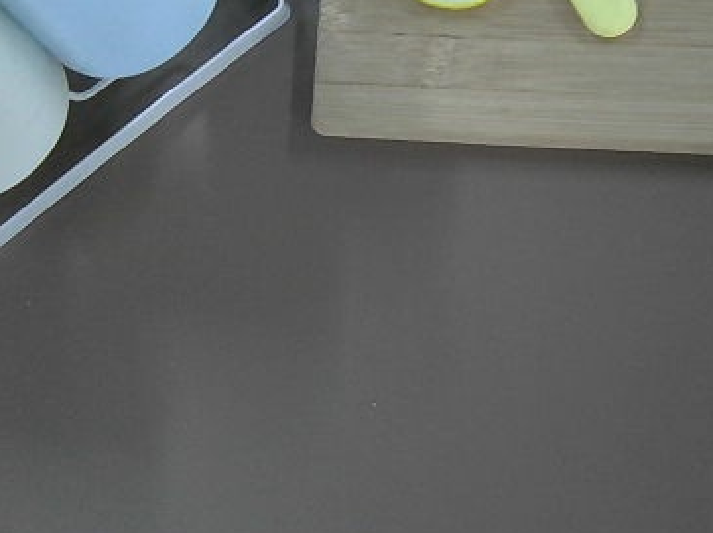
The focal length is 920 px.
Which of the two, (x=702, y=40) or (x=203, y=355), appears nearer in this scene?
(x=702, y=40)

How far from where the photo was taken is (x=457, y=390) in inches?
15.25

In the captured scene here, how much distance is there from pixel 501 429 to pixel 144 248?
175 mm

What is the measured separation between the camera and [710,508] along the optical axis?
36.7 cm

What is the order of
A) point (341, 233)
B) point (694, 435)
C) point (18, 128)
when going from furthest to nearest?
point (341, 233)
point (694, 435)
point (18, 128)

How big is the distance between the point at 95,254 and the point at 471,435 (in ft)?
0.607

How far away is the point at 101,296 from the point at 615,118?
0.237 m

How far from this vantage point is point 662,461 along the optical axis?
1.218 ft

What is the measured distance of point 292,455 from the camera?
39.7 centimetres

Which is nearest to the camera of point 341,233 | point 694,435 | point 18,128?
point 18,128

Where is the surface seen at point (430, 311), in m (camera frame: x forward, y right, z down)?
(0.391, 0.032, 0.019)

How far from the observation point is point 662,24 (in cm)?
37.3

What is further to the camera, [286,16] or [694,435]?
[286,16]

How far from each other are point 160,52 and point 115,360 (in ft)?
0.501

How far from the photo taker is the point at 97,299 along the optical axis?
16.42 inches

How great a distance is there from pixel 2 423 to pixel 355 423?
0.520ft

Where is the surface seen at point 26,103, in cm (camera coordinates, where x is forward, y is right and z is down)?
(31.5, -11.1, -5.6)

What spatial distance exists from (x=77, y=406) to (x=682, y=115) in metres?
0.289

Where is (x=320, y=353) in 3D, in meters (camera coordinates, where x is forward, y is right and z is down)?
(0.398, -0.015, 0.037)

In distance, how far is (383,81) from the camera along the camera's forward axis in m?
0.391

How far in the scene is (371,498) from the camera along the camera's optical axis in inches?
15.37

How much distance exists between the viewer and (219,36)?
0.414m

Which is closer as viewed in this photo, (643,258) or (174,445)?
(643,258)
